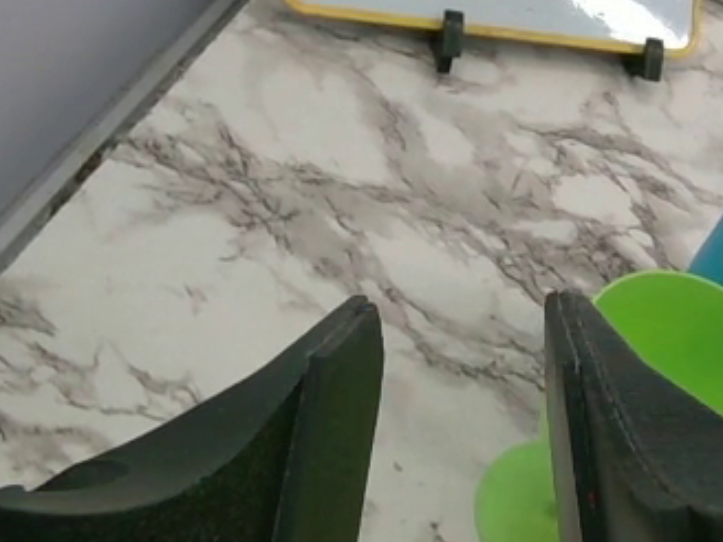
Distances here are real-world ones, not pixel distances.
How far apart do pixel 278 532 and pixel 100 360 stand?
0.379m

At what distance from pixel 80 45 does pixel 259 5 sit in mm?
127

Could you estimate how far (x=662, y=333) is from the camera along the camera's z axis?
1.073 feet

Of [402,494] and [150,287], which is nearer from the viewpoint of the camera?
[402,494]

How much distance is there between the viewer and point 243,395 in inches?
4.05

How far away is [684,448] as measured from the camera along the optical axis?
0.078 metres

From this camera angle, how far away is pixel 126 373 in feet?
1.449

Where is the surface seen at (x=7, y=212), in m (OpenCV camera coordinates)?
(-0.189, -0.033, 0.502)

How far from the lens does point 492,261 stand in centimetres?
50.2

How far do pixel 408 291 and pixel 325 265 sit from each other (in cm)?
4.8

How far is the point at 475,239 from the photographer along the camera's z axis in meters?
0.509

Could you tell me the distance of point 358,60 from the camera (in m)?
0.573

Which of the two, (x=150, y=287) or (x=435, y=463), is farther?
(x=150, y=287)

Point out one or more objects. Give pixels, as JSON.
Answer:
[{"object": "green glass", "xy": [717, 371]}]

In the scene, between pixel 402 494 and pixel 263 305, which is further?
pixel 263 305

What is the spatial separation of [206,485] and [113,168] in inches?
17.79

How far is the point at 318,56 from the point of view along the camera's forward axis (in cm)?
57.0

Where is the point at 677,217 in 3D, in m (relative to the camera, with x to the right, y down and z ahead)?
(0.205, -0.035, 0.539)
